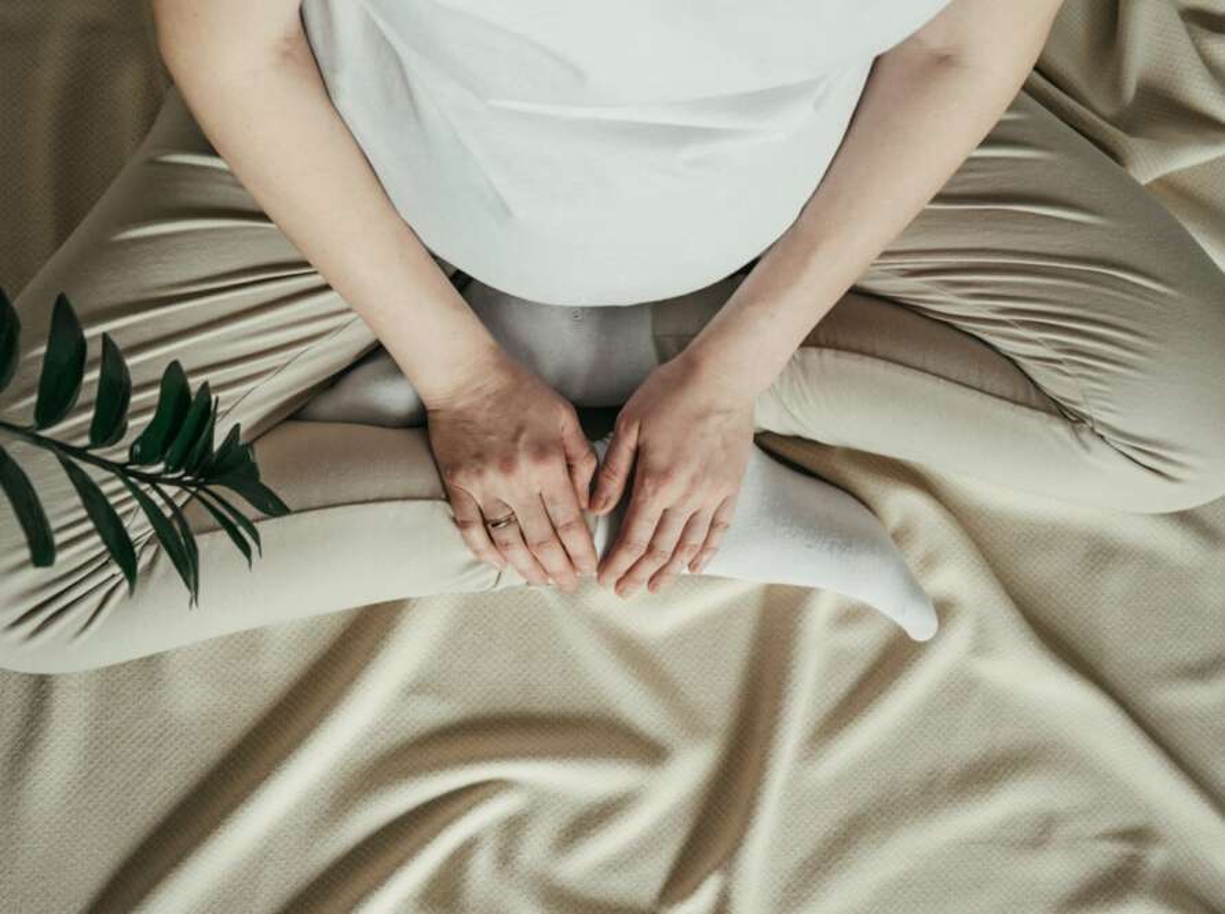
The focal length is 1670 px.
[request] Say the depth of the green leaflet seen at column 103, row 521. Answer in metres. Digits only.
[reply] 0.844
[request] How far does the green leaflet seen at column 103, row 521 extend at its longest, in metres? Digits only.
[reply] 0.078
